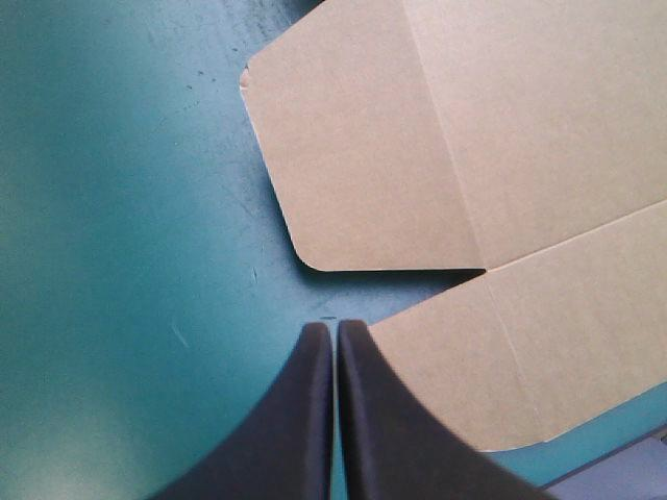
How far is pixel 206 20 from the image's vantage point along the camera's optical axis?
14.41 inches

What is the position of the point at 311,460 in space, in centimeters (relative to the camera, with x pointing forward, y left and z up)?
(6.6, 0.2, -3.0)

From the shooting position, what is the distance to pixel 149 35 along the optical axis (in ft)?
1.180

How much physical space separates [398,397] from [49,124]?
1.083 ft

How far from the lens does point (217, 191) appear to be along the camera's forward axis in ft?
1.076

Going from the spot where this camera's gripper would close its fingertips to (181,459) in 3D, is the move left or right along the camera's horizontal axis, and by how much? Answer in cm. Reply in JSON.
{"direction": "left", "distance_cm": 8.1}

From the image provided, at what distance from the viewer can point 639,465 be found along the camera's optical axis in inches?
11.56

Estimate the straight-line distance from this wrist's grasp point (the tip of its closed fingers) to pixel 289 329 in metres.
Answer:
0.189

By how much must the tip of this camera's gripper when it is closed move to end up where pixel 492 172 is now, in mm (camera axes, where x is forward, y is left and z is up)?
(138, -80, 58)

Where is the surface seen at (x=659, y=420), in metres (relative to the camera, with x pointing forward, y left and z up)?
(0.301, -0.191, -0.114)

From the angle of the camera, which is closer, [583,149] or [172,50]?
[583,149]

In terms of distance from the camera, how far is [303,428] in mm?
75

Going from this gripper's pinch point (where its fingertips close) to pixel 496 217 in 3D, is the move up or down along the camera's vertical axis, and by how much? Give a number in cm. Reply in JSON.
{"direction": "up", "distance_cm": 3.5}

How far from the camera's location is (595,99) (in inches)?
10.13

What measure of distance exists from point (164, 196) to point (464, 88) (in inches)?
7.51

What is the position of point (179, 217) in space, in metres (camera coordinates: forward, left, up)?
(0.322, 0.093, 0.005)

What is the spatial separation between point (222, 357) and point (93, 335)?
7.5cm

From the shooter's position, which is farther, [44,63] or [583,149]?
[44,63]

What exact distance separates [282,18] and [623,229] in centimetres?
25.9

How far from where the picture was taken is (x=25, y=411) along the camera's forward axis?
284 mm

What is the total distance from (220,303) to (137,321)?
1.90 inches

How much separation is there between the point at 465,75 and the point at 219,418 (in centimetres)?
22.4

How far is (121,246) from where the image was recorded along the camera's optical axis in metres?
0.314

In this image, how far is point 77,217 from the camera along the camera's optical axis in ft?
1.044

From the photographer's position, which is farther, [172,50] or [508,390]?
[172,50]
